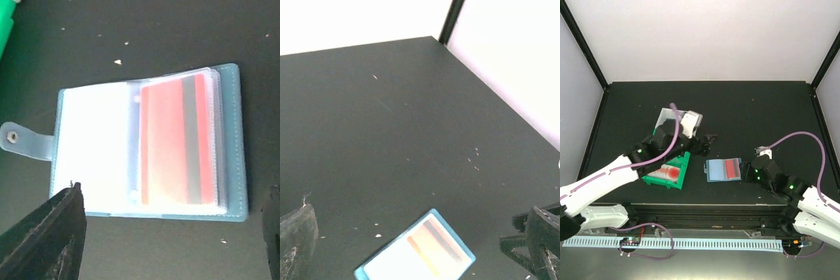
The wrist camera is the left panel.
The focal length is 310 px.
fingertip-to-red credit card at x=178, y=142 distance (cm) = 11.9
